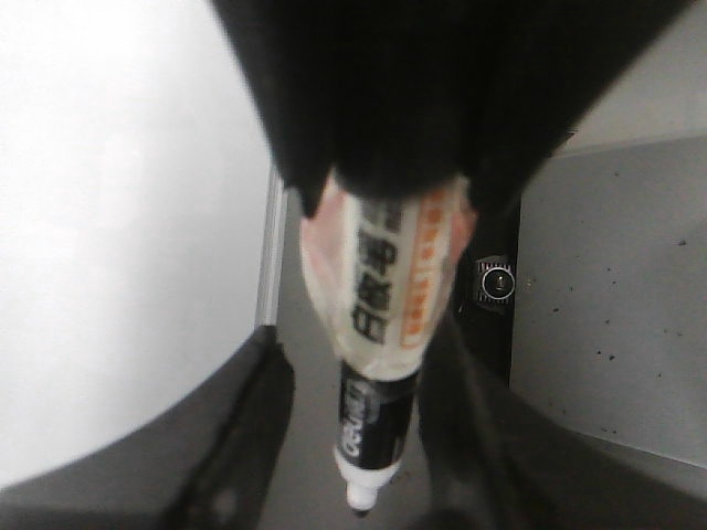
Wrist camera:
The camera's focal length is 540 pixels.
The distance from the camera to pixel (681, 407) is 0.49 m.
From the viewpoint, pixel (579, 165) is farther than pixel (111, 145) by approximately 0.42 m.
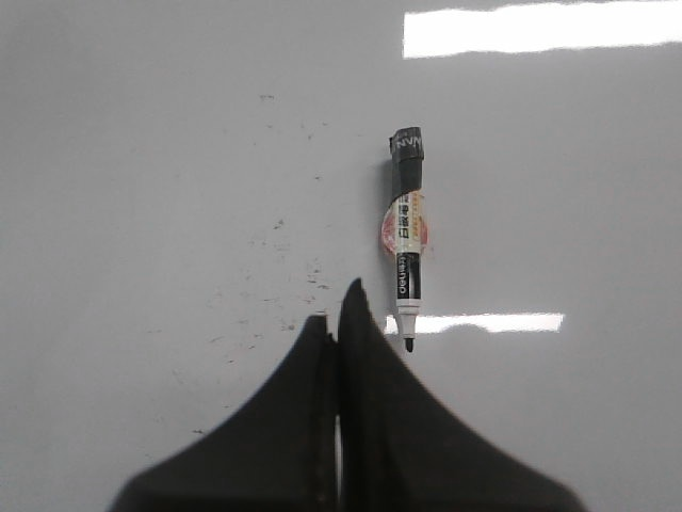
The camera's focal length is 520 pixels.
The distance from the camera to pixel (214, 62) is 0.37 m.
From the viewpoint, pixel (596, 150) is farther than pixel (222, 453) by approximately 0.29 m.
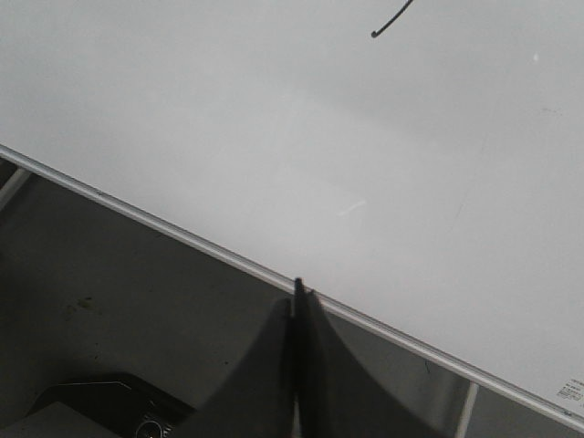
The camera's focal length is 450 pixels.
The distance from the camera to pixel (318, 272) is 0.45 m.
